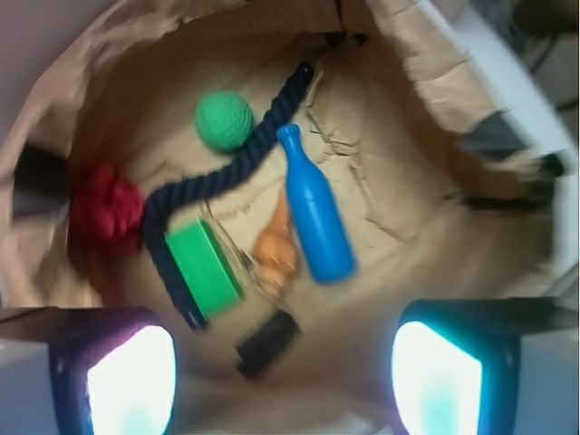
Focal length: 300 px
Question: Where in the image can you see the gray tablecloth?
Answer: I can't find the gray tablecloth in this picture.

Question: camera to the green sponge block distance pls
Use centimetres. Reply in plain English.
Answer: From the viewpoint of this photo, the green sponge block is 20.4 centimeters away.

Question: I'd like the distance from the camera to the surface at (x=429, y=178). Use centimetres. Reply in plain English.
Answer: The camera's distance to the surface at (x=429, y=178) comes out to 21.9 centimeters.

Question: What's the 3D distance the surface at (x=356, y=81) to the surface at (x=111, y=289) (centimetres)? Reply in plain English.
Answer: As the crow flies, the surface at (x=356, y=81) to the surface at (x=111, y=289) is 24.3 centimeters.

Question: Tell me the distance from the viewpoint to the shell. Use centimetres. Reply in plain English.
Answer: The camera's distance to the shell comes out to 20.1 centimeters.

